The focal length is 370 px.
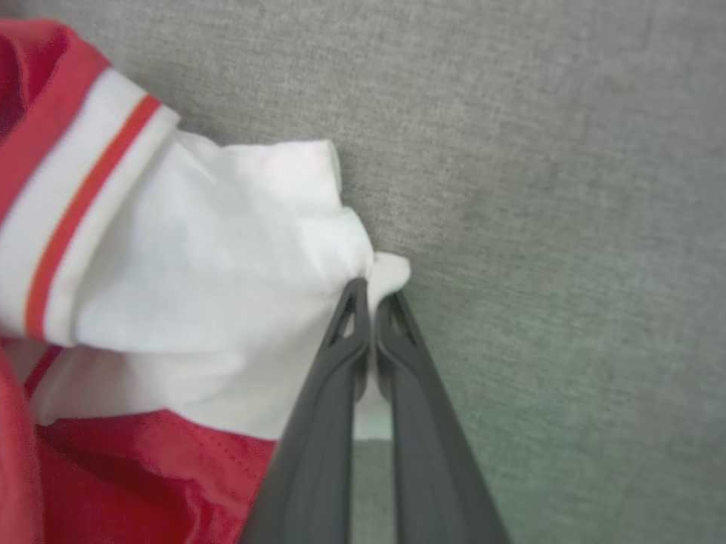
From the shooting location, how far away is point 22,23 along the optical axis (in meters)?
0.070

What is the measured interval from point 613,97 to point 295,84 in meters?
0.083

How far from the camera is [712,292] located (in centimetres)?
9.0

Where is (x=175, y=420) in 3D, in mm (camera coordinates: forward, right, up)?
(100, -51, -40)

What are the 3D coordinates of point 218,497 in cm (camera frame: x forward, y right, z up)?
(10.0, -3.9, -6.1)

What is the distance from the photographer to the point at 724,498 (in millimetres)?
94

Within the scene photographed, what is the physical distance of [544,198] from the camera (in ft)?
0.306

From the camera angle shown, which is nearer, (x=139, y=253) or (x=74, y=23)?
(x=139, y=253)

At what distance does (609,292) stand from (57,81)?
0.135 meters

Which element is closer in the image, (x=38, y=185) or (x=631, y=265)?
(x=38, y=185)

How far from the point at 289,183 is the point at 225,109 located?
31 millimetres

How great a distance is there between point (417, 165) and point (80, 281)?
0.265 feet

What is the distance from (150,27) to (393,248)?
95 mm

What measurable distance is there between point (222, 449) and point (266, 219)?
0.062 meters

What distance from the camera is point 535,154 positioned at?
0.305ft

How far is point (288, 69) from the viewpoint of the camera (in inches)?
3.89

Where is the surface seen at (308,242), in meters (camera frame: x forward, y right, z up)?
(0.093, -0.014, 0.008)

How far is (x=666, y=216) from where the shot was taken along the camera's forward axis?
91mm

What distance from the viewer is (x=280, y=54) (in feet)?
0.325

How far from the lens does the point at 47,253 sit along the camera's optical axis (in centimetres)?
7.2
